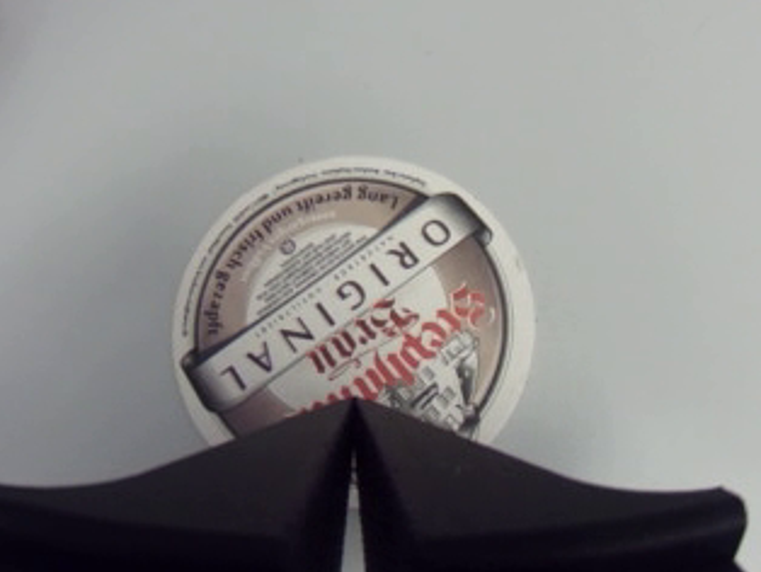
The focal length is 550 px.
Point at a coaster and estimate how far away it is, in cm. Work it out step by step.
Position in the image: (352, 306)
Endpoints: (175, 302), (531, 299)
Size in the image = sqrt((531 - 175)**2 + (302 - 299)**2) = 356 px
Real size ~ 10.1 cm
Distance = focal length * real size / size in the image = 550 * 10.1 / 356 = 15.6 cm
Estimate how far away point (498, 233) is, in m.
0.152
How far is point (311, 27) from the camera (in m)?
0.193
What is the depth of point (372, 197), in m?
0.161
